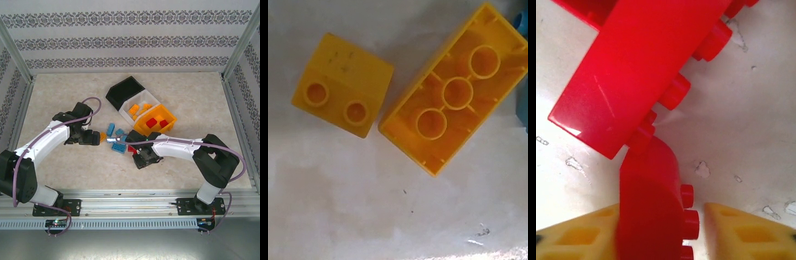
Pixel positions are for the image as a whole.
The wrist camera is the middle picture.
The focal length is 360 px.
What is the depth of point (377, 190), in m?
0.173
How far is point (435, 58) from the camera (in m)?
0.143
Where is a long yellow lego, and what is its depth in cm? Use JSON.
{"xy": [459, 89], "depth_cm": 14.7}
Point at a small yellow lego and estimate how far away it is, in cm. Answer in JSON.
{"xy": [343, 98], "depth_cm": 13.4}
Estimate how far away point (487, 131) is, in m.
0.170
